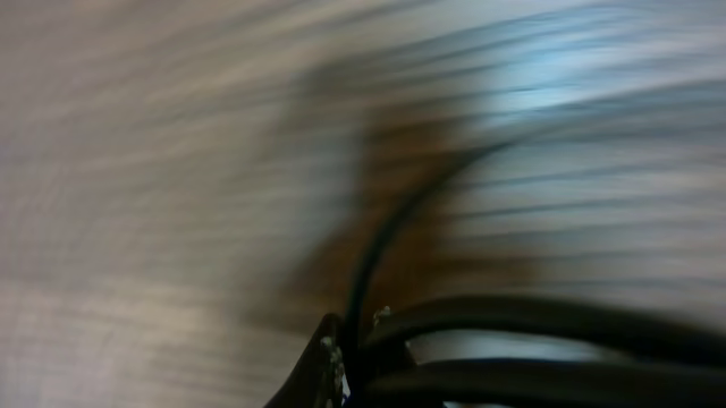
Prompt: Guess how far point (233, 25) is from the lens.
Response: 9.3cm

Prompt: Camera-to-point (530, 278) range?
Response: 8.9cm

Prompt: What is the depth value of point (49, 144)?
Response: 10.9cm

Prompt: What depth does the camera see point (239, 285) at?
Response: 10.4cm

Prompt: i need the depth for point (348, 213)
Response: 9.5cm

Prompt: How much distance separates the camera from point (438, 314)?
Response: 9.4cm

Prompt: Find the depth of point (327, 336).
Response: 7.9cm

